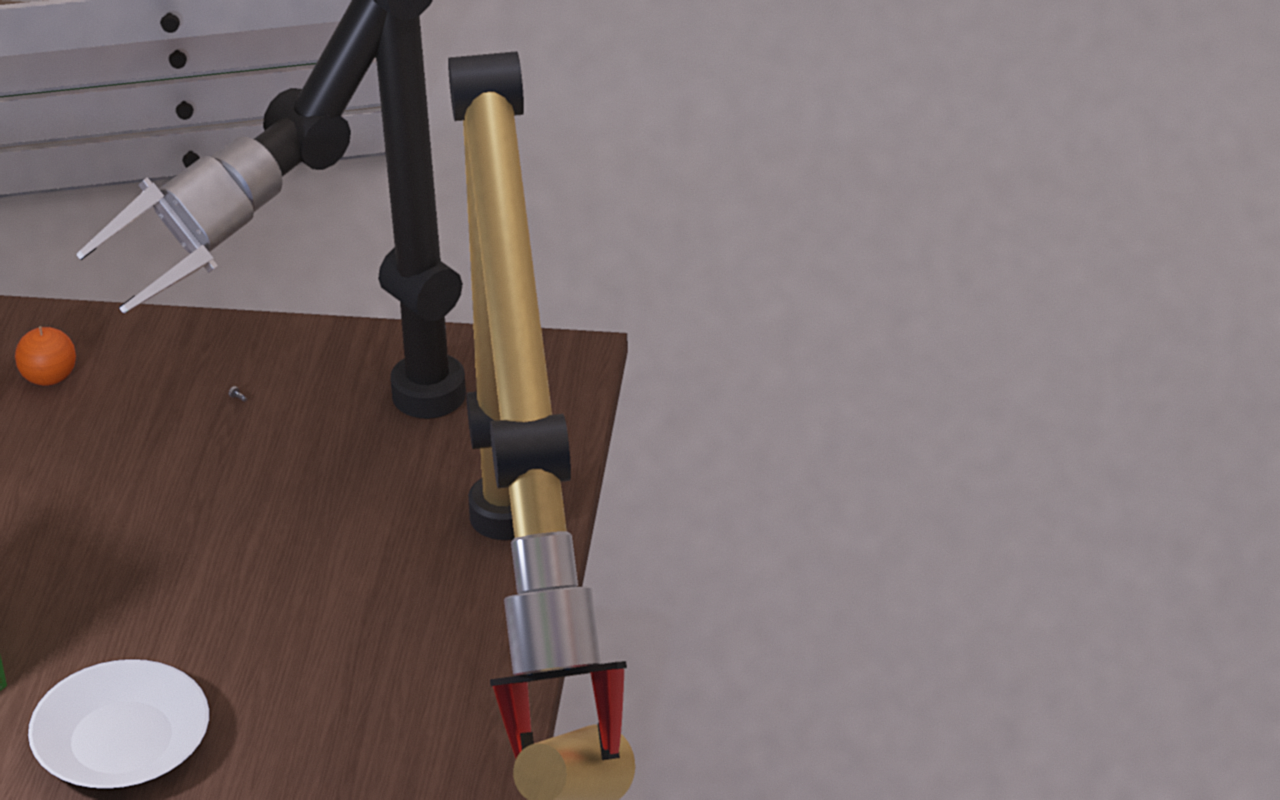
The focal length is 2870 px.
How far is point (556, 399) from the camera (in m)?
3.015
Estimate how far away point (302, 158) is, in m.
2.770
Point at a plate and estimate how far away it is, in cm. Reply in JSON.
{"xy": [118, 723], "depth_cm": 264.7}
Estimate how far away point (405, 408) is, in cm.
298.8
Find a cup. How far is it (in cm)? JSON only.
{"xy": [573, 768], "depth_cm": 227.8}
